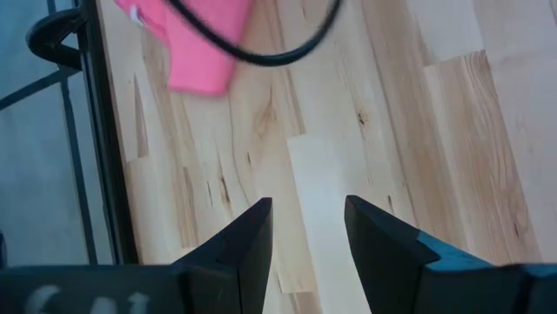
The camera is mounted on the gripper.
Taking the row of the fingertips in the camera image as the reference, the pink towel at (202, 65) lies above it.
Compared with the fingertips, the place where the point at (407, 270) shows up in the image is lower.
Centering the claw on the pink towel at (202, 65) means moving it 9.7 centimeters to the left and 4.7 centimeters up.
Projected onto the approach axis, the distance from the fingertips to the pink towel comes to 22.4 centimeters.
